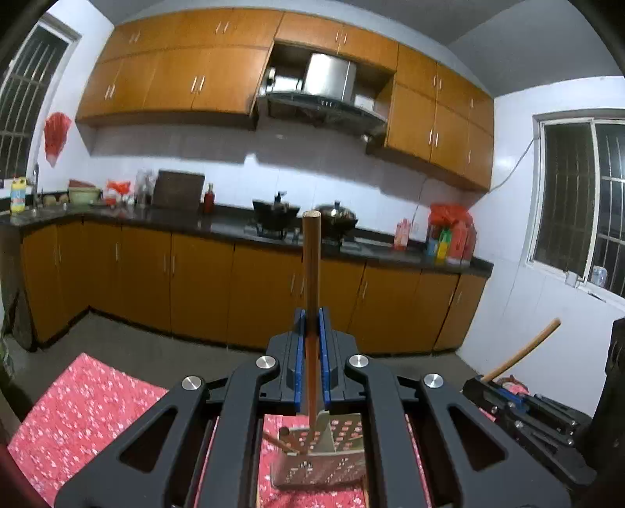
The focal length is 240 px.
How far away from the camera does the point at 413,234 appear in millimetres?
2002

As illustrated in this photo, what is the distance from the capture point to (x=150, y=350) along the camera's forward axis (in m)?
1.140

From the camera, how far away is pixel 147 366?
1009mm

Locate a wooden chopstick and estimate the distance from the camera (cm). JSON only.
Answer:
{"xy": [311, 266], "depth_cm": 9.7}

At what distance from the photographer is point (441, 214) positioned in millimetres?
1851

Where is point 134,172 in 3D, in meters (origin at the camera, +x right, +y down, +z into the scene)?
(-1.466, -0.673, 1.516)

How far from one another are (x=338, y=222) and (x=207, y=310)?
97.9 cm

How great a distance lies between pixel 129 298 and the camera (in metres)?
1.210

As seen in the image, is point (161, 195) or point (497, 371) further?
point (161, 195)

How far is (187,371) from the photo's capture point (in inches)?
43.38

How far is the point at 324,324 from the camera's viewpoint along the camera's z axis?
0.339ft

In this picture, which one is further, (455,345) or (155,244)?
(455,345)

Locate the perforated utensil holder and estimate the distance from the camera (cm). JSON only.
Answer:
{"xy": [324, 457], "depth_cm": 18.7}

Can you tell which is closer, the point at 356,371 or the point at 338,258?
the point at 356,371

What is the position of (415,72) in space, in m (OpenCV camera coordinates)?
(0.789, -1.377, 1.324)

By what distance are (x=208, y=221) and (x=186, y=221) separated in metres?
0.156

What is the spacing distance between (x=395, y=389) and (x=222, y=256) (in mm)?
1286

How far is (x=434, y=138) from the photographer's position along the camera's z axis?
4.836ft

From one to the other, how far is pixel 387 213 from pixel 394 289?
2.410 ft
